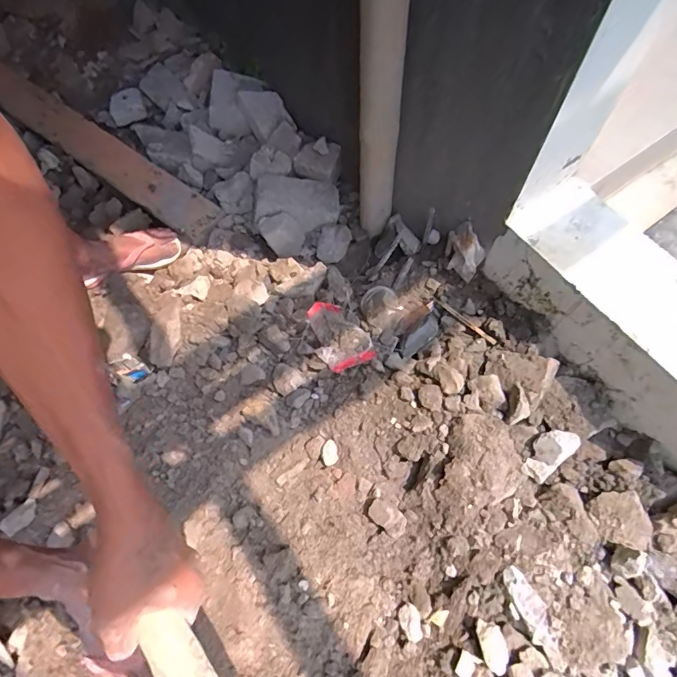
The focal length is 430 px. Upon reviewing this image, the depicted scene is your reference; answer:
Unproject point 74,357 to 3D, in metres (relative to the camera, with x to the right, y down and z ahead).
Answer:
(-0.170, 0.012, 0.279)

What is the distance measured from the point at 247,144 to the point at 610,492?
3.634 feet

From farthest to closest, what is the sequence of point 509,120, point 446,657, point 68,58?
point 68,58
point 509,120
point 446,657

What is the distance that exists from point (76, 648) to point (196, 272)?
0.68 metres

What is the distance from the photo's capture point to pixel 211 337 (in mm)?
835

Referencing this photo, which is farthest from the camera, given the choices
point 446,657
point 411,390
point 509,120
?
point 411,390

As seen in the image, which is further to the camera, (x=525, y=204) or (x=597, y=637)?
(x=525, y=204)

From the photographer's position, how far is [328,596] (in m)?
0.56

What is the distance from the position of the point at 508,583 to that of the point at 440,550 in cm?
9.2

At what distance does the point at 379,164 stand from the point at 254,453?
563mm

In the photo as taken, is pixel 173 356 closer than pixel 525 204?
No

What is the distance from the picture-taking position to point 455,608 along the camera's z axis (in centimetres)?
54.0

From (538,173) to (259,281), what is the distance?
524 millimetres

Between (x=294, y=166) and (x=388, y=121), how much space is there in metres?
0.35

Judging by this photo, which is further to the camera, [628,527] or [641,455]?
[641,455]

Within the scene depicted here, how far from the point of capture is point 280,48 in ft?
3.41

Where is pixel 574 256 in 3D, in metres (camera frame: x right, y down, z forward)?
(0.392, -0.135, 0.721)

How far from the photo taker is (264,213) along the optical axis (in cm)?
97.7

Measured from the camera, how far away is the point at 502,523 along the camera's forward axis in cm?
61.5

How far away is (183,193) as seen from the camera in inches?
42.31

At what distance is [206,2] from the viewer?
3.858 feet

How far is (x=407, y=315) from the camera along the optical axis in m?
0.83

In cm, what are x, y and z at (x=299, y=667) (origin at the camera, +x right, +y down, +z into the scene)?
(-4.8, 39.8, 52.5)
